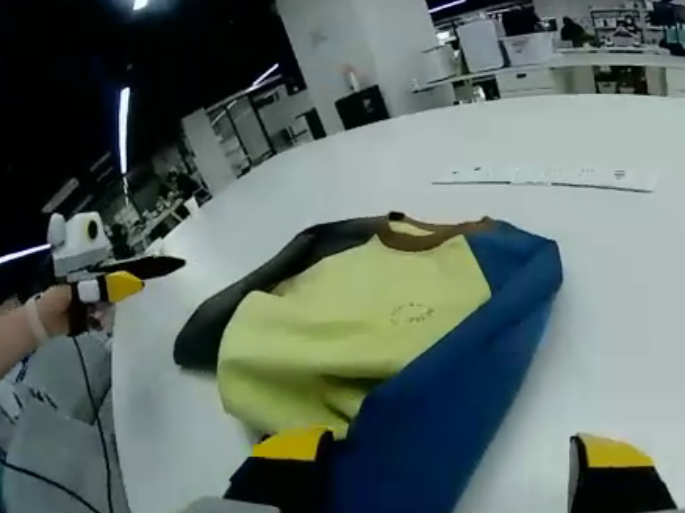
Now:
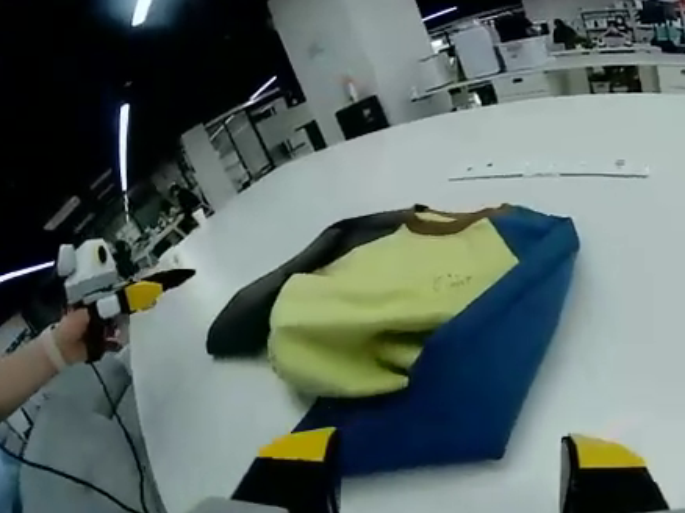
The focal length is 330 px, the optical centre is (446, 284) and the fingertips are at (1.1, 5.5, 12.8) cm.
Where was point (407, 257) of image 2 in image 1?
[374, 275]
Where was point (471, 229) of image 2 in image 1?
[445, 246]
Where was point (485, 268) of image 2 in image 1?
[452, 299]
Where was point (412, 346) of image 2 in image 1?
[360, 393]
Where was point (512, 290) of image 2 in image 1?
[479, 330]
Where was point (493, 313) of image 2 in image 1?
[455, 358]
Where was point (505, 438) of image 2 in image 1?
[454, 506]
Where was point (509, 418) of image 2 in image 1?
[460, 482]
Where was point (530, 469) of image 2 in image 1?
out of view
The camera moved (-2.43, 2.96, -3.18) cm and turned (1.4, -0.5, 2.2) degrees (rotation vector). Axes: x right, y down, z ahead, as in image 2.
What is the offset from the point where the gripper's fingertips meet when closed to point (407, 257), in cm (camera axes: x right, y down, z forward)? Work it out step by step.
Same point in image 1: (374, 275)
Lens distortion: small
Corrected for the turn = (374, 275) rotated by (-1.4, 0.5, -2.2) degrees = (377, 286)
Disparity in x = 377 - 407 = -30 px
Pixels from centre = 377 - 446 = -69 px
Depth = (focal length × move right - pixels from centre × move ahead) / disparity = (330 × (-2.43) - (-69) × (-3.18)) / (-30) = (-801.9 - 219.42) / (-30) = -1021.32 / (-30) = 34.0 cm
Right of the camera = (x - centre x) × depth / focal length = (407 - 446) × 34.0 / 330 = -4.0 cm
Down from the camera = (y - centre y) × depth / focal length = (257 - 284) × 34.0 / 330 = -2.8 cm
From the fingertips = (right, down, depth) - fingertips = (-4.0, -2.8, 34.0) - (1.1, 5.5, 12.8) = (-5.1, -8.3, 21.2) cm
Between the fingers? no
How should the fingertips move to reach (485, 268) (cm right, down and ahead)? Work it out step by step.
Same point in image 1: (452, 299)
Lens distortion: small
Corrected for the turn = (452, 299) rotated by (-1.4, 0.5, -2.2) degrees = (456, 307)
Disparity in y = 307 - 268 = 39 px
Pixels from centre = 307 - 284 = 23 px
Depth = (focal length × move down - pixels from centre × move ahead) / disparity = (330 × 2.96 - 23 × (-3.18)) / 39 = (976.8 - (-73.14)) / 39 = 1049.94 / 39 = 26.9 cm
Right of the camera = (x - centre x) × depth / focal length = (485 - 446) × 26.9 / 330 = 3.2 cm
Down from the camera = (y - centre y) × depth / focal length = (268 - 284) × 26.9 / 330 = -1.3 cm
From the fingertips = (right, down, depth) - fingertips = (3.2, -1.3, 26.9) - (1.1, 5.5, 12.8) = (2.1, -6.8, 14.1) cm
Between the fingers? no
